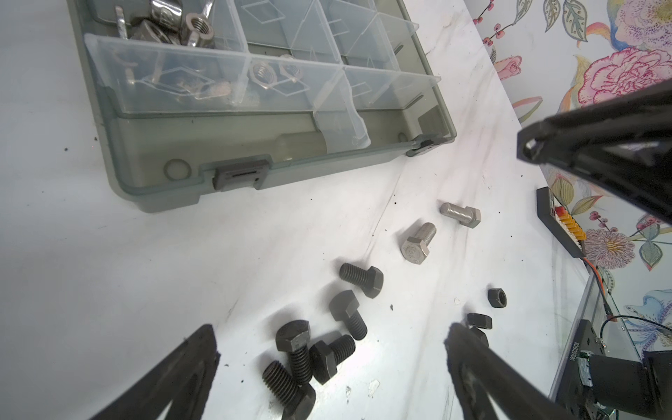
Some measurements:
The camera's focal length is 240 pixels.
Q1. If a rail moved the gripper sideways until it reached the black hex nut at (495,293), would it carry the gripper right or left in the camera image?
A1. Right

Q2. If you had to nudge the black hex nut at (495,293) out of the gripper's reach, which direction, right or left, in the camera frame would you nudge it?
A2. Right

